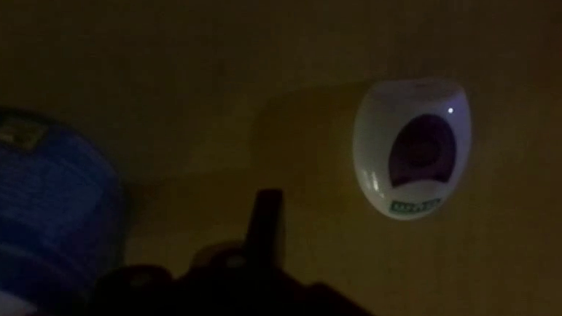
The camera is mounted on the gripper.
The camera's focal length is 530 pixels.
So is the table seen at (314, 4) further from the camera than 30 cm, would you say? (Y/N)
N
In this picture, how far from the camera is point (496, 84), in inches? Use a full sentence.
The estimated depth of point (496, 84) from the camera is 7 in.
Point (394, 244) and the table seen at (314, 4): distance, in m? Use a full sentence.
distance from point (394, 244) to the table seen at (314, 4) is roughly 0.10 m
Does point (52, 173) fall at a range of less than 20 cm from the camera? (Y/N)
Y
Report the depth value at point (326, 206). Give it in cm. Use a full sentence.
From where the picture was taken, point (326, 206) is about 20 cm away.
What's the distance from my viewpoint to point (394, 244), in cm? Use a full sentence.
The camera is separated from point (394, 244) by 22 cm.
